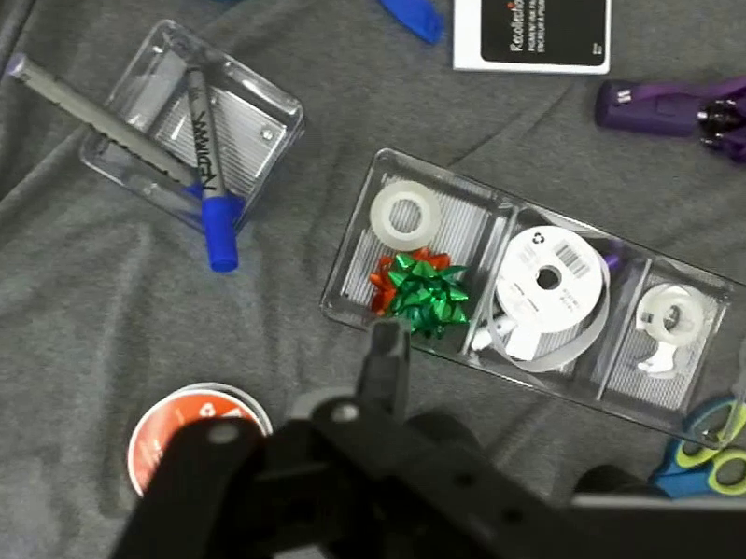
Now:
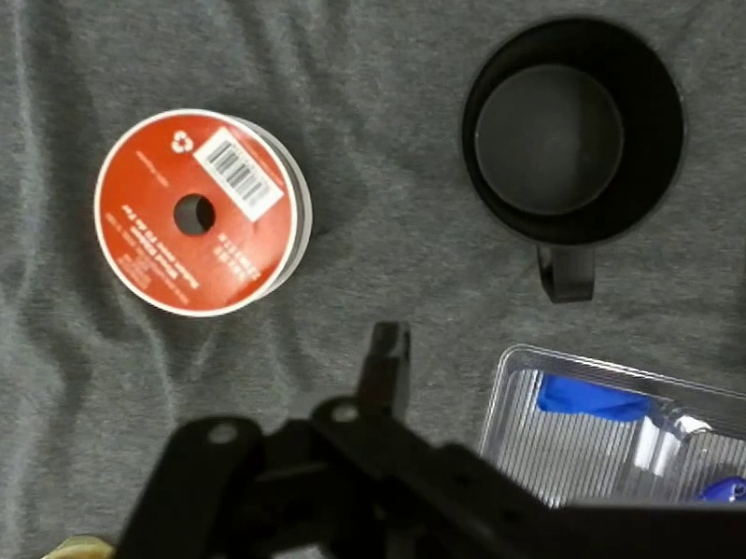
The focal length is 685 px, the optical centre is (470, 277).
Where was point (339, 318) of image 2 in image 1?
hidden
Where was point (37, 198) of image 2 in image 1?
[87, 408]
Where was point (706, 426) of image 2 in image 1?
out of view
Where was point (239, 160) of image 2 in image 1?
hidden
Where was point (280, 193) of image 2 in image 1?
hidden
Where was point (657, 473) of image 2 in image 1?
out of view
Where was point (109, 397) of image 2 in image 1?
[86, 551]
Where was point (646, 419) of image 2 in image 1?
out of view
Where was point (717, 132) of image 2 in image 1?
[529, 472]
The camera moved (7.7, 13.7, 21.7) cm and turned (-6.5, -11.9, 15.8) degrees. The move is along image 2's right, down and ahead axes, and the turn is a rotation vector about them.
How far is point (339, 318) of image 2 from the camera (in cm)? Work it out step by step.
In image 1: hidden, so can't triangulate
Depth by eye ≈ 36.3 cm
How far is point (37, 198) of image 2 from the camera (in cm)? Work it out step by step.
In image 1: (87, 408)
Lens distortion: small
Without the rotation = (87, 408) rotated by (6.5, 11.9, -15.8) degrees = (294, 393)
Disparity in x = 294 - 37 = 257 px
Pixels from centre = 294 - 470 = -176 px
Depth = (focal length · move right - pixels from centre · move ahead) / disparity = (685 · 7.7 - (-176) · 21.7) / 257 = (5274.5 - (-3819.2)) / 257 = 9093.7 / 257 = 35.4 cm
